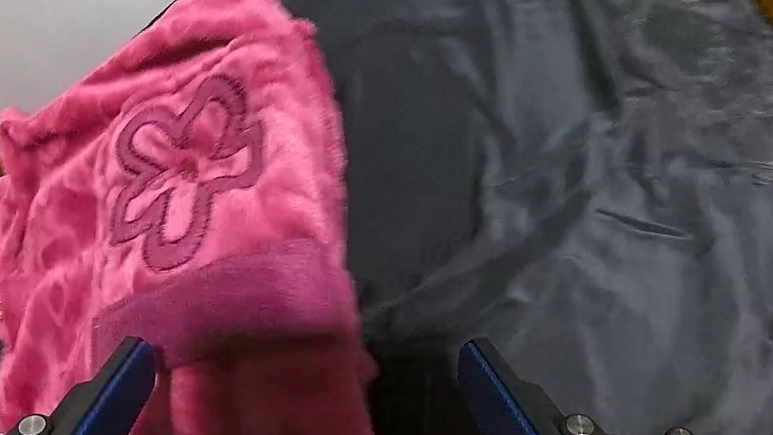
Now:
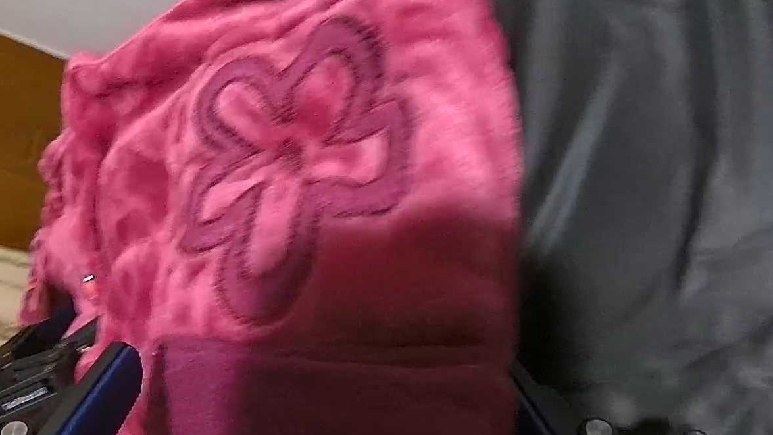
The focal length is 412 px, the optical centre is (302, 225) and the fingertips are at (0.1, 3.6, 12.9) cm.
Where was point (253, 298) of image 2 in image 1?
[170, 254]
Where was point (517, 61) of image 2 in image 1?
[343, 93]
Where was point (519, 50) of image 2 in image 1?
[345, 85]
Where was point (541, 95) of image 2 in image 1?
[359, 114]
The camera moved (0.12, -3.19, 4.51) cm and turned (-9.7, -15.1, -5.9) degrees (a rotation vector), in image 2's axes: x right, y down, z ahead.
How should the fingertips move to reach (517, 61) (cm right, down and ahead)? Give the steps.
Match in image 1: (343, 93)
Lens distortion: too large to triangulate
Depth by eye ≈ 11.9 cm
Right of the camera ≈ 7.4 cm
Down from the camera ≈ -5.6 cm
Offset = (right, down, depth) - fingertips = (7.4, -5.6, 11.9) - (0.1, 3.6, 12.9) = (7.3, -9.2, -1.0) cm
Would the fingertips close on that exact spot? no
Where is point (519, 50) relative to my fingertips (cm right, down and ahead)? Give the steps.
Match in image 1: (345, 85)
Lens distortion: too large to triangulate
Depth by eye ≈ 11.9 cm
Right of the camera ≈ 7.5 cm
Down from the camera ≈ -6.1 cm
Offset = (right, down, depth) - fingertips = (7.5, -6.1, 11.9) - (0.1, 3.6, 12.9) = (7.4, -9.7, -1.0) cm
Would the fingertips close on that exact spot? no
